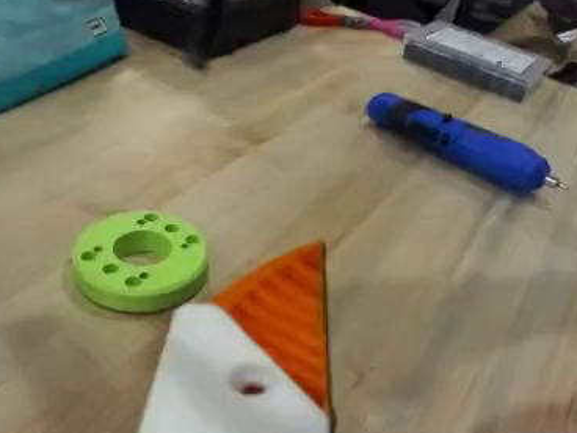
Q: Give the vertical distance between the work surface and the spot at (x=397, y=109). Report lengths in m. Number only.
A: 0.032
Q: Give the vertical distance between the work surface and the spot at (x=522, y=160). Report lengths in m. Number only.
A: 0.040
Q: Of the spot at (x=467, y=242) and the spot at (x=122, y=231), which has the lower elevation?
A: spot at (x=467, y=242)
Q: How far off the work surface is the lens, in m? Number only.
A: 0.279
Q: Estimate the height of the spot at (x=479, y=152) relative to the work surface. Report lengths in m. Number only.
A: 0.030
